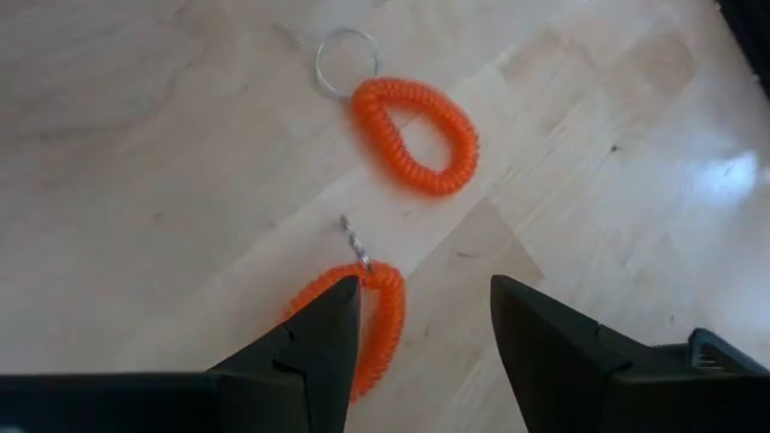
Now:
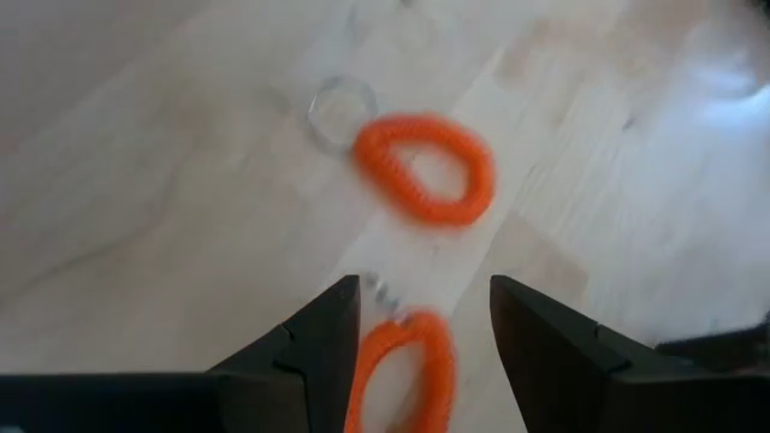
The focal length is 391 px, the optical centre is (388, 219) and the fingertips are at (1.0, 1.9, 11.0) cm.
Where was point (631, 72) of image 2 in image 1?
[626, 104]
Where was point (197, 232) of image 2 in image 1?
[182, 141]
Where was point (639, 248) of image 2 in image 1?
[597, 264]
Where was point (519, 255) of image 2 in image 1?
[484, 238]
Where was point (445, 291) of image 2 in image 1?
[410, 252]
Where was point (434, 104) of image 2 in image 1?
[436, 80]
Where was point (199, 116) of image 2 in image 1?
[210, 32]
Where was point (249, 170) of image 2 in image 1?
[246, 95]
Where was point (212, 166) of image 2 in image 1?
[211, 82]
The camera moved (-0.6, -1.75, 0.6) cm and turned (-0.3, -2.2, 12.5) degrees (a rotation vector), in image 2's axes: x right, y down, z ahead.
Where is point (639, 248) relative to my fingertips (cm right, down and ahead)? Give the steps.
Match in image 1: (597, 264)
Lens distortion: small
With the camera's turn undone = (597, 264) rotated by (0.3, 2.2, -12.5) degrees = (621, 214)
Disparity in y = 214 - 248 = -34 px
Pixels from centre = 214 - 219 = -5 px
Depth = (focal length * move down - pixels from centre * move ahead) / disparity = (391 * (-1.75) - (-5) * 0.6) / (-34) = (-684.25 - (-3)) / (-34) = -681.25 / (-34) = 20.0 cm
Right of the camera ~ 13.0 cm
Down from the camera ~ 1.5 cm
From the fingertips = (right, down, depth) - fingertips = (13.0, 1.5, 20.0) - (1.0, 1.9, 11.0) = (12.0, -0.4, 9.0) cm
Between the fingers? no
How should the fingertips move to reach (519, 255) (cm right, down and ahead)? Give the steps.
Match in image 1: (484, 238)
Lens distortion: small
With the camera's turn undone = (484, 238) rotated by (0.3, 2.2, -12.5) degrees = (502, 213)
Disparity in y = 213 - 255 = -42 px
Pixels from centre = 213 - 219 = -6 px
Depth = (focal length * move down - pixels from centre * move ahead) / disparity = (391 * (-1.75) - (-6) * 0.6) / (-42) = (-684.25 - (-3.6)) / (-42) = -680.65 / (-42) = 16.2 cm
Right of the camera = (x - centre x) * depth / focal length = (519 - 388) * 16.2 / 391 = 5.4 cm
Down from the camera = (y - centre y) * depth / focal length = (255 - 219) * 16.2 / 391 = 1.5 cm
From the fingertips = (right, down, depth) - fingertips = (5.4, 1.5, 16.2) - (1.0, 1.9, 11.0) = (4.4, -0.4, 5.2) cm
Between the fingers? no
